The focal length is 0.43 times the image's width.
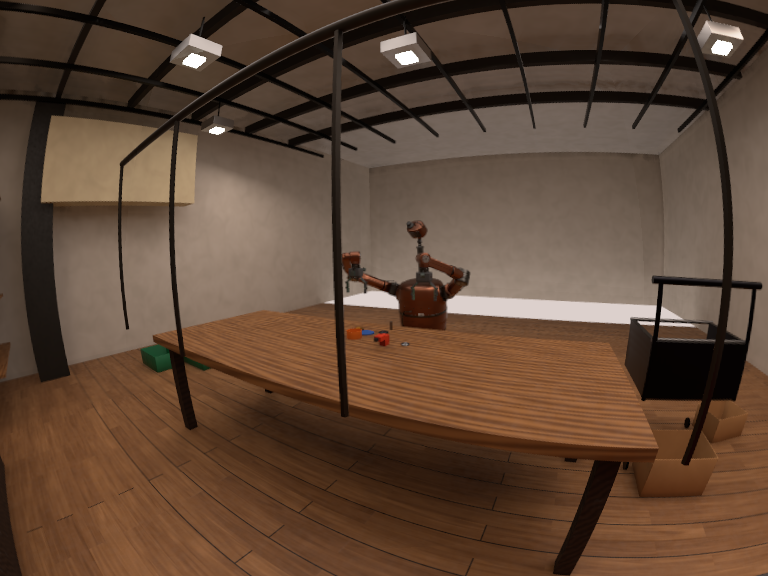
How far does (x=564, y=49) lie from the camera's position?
3132 millimetres

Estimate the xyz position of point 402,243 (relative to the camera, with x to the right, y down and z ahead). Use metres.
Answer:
(0.591, -1.423, 10.509)

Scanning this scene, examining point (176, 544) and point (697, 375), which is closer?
point (176, 544)

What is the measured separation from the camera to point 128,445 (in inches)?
76.23

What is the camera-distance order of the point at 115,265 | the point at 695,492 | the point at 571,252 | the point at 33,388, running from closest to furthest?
1. the point at 695,492
2. the point at 33,388
3. the point at 115,265
4. the point at 571,252

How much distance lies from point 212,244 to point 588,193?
927.2 centimetres

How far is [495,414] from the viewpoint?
1.150 metres

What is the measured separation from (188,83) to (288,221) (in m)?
4.217

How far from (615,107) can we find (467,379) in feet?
20.423

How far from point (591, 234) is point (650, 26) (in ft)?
21.034

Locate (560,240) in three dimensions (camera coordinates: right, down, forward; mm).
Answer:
(4867, -1310, 8182)

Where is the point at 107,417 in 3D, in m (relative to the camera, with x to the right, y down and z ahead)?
(-2.707, 1.268, 2.266)

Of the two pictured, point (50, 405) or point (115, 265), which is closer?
point (50, 405)

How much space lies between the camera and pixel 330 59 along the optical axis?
3830 mm

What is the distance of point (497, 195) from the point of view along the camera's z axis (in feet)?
29.136

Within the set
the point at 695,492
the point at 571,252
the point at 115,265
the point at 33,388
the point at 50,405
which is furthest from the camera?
the point at 571,252

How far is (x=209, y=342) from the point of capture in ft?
6.983

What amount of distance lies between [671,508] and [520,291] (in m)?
8.168

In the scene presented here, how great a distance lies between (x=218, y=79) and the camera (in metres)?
3.903

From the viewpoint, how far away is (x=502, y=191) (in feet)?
28.851

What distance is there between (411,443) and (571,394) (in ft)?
4.846

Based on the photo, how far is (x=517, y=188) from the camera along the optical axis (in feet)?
28.127

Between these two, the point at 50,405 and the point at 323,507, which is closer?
the point at 323,507
